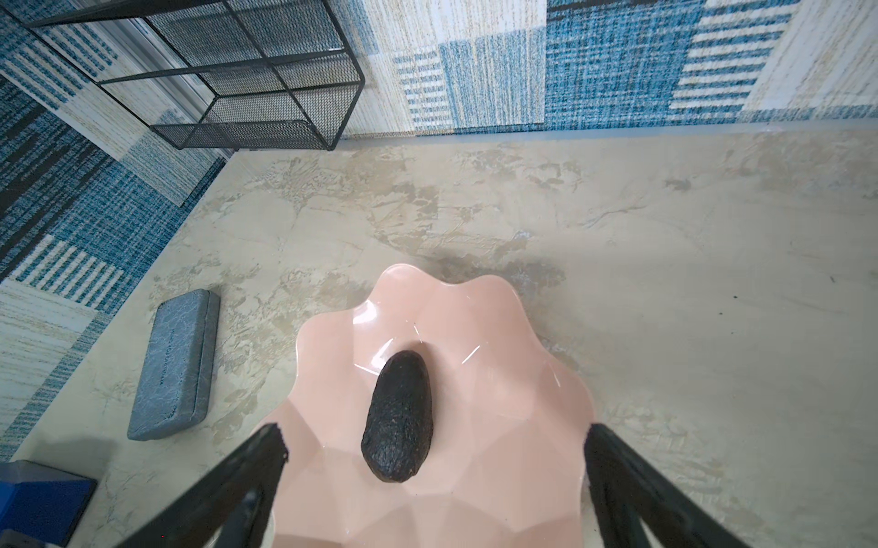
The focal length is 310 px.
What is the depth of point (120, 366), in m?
0.419
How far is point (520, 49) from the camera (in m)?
0.363
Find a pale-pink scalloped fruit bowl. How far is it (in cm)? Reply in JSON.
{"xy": [495, 487], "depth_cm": 23.7}
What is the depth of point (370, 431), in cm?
23.4
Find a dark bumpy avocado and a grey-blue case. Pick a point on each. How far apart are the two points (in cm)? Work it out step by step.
Dark bumpy avocado: pixel (398, 434), depth: about 22.5 cm
Grey-blue case: pixel (172, 398), depth: about 32.6 cm
Offset across the image: about 25.2 cm
Depth offset = 32.6 - 22.5 = 10.1 cm
Total distance = sqrt(offset across the image^2 + depth offset^2) = sqrt(25.2^2 + 10.1^2) = 27.1 cm
